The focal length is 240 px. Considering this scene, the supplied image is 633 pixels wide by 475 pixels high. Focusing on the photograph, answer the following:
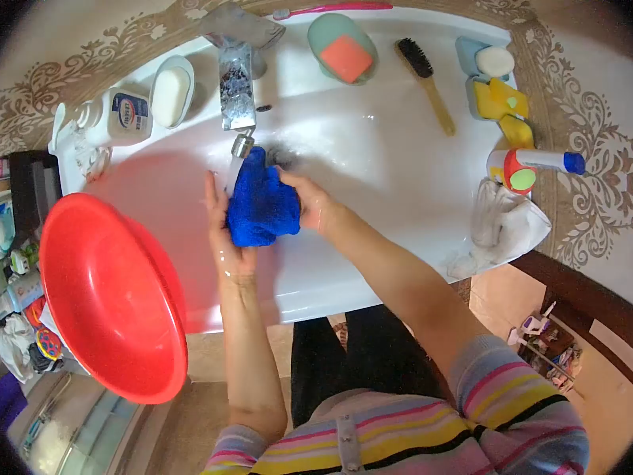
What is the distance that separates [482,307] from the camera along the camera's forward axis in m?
1.47

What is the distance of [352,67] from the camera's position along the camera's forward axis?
274 millimetres

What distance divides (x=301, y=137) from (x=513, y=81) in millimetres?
480

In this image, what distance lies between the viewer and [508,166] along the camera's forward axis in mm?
297

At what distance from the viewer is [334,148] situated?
490mm

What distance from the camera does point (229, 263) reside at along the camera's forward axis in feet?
1.03

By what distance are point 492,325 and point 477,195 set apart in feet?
6.17

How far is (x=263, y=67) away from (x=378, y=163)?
28.6cm

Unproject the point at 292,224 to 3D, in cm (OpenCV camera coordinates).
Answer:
(-3.8, -2.1, 39.2)

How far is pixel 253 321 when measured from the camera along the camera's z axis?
315mm

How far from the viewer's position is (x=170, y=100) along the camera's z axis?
246 millimetres

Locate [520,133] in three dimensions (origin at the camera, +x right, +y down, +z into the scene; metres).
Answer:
(0.346, -0.178, 0.276)

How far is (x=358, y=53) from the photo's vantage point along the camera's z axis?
262 millimetres

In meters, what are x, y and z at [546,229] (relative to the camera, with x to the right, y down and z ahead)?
(0.451, -0.015, 0.318)

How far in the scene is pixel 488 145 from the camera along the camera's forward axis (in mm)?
343
